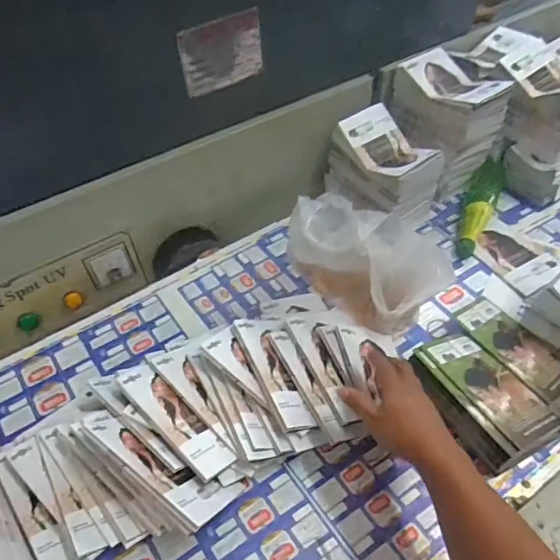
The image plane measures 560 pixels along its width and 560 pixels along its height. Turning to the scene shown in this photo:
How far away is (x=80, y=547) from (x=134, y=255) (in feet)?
1.546

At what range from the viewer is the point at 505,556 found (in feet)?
1.222

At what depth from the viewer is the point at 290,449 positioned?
573 mm

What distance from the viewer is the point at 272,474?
0.595m

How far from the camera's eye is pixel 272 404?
591 millimetres

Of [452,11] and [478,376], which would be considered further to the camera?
[452,11]

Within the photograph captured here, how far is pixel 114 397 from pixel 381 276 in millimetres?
366

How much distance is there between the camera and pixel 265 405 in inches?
23.61

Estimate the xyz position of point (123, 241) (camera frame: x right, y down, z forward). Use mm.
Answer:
(-254, -58, 827)

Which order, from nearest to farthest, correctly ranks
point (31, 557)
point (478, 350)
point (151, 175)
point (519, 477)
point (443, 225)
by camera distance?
point (31, 557) < point (519, 477) < point (478, 350) < point (151, 175) < point (443, 225)

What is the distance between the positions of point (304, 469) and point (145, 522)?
200 millimetres

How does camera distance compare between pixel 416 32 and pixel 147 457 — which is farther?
pixel 416 32

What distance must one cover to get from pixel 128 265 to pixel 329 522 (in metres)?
0.532

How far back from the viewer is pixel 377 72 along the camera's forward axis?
0.955m

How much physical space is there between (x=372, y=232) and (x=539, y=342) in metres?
0.327

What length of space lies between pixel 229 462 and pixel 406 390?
222mm

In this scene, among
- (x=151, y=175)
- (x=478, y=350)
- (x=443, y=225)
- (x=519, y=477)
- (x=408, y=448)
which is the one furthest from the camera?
(x=443, y=225)

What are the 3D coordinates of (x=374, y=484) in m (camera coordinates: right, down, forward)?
(0.119, 0.255, 0.580)

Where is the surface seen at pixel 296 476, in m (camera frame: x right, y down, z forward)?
(0.022, 0.249, 0.593)

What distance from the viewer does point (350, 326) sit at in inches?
27.38

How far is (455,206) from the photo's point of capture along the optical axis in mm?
949

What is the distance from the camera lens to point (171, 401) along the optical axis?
60.6 cm

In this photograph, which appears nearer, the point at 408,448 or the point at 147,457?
the point at 408,448
